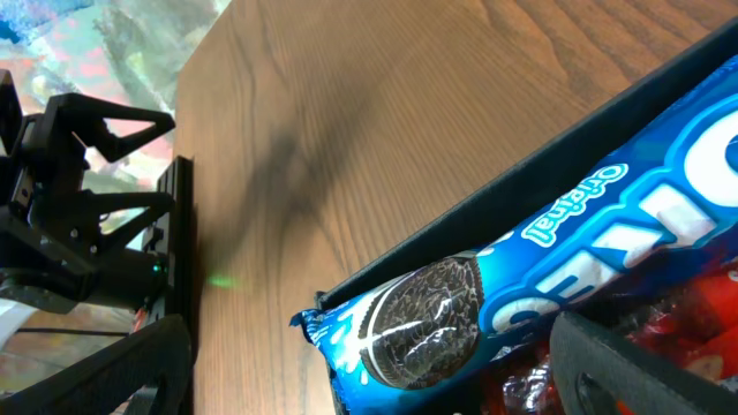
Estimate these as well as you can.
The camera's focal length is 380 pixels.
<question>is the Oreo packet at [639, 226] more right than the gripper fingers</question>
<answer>yep</answer>
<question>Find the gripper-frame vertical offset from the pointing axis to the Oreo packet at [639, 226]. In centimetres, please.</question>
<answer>3.0 up</answer>
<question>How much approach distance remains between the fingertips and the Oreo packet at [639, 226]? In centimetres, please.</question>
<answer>0.7</answer>
